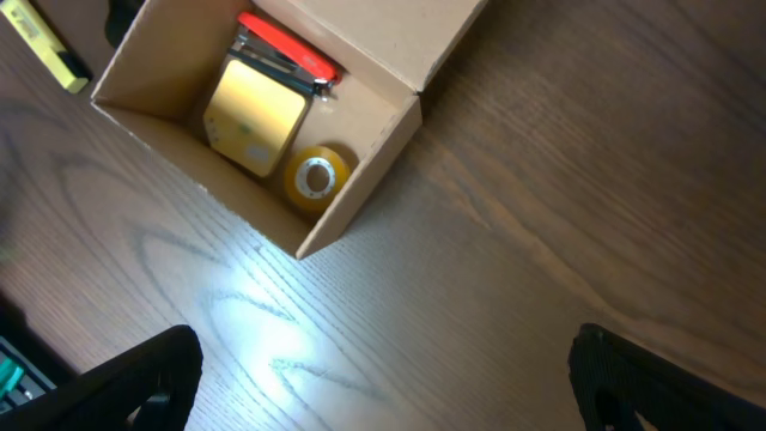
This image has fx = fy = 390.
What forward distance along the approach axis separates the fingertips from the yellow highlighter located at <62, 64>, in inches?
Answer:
12.5in
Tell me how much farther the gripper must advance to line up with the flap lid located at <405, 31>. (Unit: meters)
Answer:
0.190m
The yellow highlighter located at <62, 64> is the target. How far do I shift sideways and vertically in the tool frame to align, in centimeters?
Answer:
left 30.3cm, up 4.9cm
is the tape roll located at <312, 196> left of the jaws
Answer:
yes
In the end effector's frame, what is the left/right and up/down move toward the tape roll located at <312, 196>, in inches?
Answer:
left 2.3in, down 2.2in
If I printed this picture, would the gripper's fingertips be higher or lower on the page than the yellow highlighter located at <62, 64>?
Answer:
lower
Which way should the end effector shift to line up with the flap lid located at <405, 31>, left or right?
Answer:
right
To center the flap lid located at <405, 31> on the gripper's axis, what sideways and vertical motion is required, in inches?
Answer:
right 0.6in, up 2.9in
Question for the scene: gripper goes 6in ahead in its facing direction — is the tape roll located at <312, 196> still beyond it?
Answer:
yes
